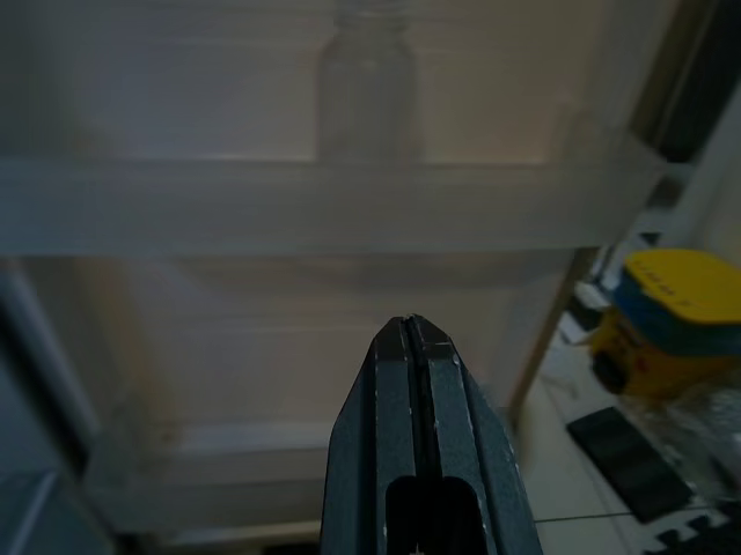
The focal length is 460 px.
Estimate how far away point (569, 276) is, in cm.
38.1
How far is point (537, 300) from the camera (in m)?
0.41
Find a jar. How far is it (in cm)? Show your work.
Location: (368, 82)
Opposite edges: (317, 82), (416, 82)
Apparent size = 416 − 317 = 99 px
True size ≈ 6.4 cm
Distance from the camera = focal length × true size / apparent size = 460 × 6.4 / 99 = 29.7 cm
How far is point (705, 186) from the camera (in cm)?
98.0
